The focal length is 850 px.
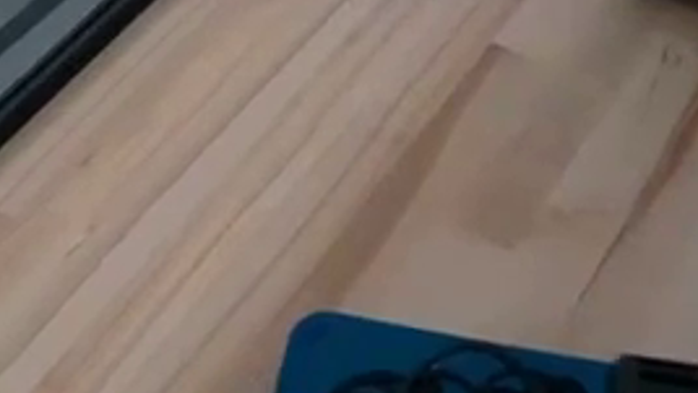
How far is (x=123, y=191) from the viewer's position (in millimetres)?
561

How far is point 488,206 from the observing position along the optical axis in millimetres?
550

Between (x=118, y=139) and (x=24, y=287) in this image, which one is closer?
(x=24, y=287)

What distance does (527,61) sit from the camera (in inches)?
24.77

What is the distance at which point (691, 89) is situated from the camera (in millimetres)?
610

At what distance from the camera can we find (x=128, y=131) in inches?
23.43

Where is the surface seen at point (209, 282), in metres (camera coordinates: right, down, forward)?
(-0.087, 0.053, 0.515)

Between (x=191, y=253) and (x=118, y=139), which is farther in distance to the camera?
(x=118, y=139)

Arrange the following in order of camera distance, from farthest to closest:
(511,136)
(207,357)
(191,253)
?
1. (511,136)
2. (191,253)
3. (207,357)

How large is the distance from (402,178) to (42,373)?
0.26 m

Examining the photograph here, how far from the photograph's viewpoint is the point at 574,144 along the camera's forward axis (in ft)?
1.91

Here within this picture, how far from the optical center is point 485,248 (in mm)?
530

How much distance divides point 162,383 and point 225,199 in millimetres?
137

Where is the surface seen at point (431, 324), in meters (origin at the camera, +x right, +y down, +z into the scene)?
(0.046, 0.075, 0.497)

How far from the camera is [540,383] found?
40.1cm

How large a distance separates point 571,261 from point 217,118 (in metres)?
0.25

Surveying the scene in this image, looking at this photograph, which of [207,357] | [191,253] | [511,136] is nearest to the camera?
[207,357]

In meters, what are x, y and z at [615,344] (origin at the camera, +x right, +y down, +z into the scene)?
(0.145, 0.084, 0.490)

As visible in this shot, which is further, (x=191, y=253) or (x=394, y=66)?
(x=394, y=66)

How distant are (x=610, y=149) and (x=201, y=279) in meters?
0.27

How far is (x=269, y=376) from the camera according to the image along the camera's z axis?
47.6cm

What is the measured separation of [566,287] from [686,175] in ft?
0.38

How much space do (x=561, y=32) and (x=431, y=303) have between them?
0.25m
